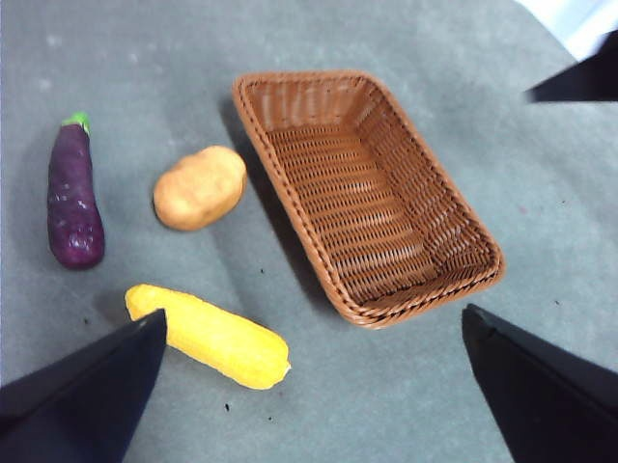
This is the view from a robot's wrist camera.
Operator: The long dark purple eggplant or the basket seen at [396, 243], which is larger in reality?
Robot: basket
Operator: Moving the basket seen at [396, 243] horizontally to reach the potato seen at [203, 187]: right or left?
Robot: left
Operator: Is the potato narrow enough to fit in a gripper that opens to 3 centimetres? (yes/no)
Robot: No
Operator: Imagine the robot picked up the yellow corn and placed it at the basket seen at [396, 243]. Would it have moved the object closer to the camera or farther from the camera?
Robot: farther
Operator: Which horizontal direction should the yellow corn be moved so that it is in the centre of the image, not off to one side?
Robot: right
